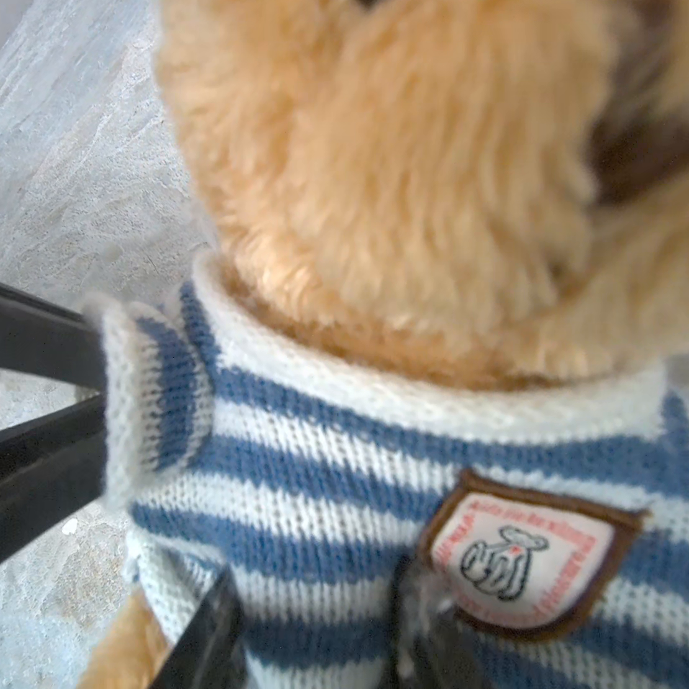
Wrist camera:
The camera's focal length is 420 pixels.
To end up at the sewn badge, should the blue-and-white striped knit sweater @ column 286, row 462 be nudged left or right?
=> Right.
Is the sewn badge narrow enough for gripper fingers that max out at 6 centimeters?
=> Yes.
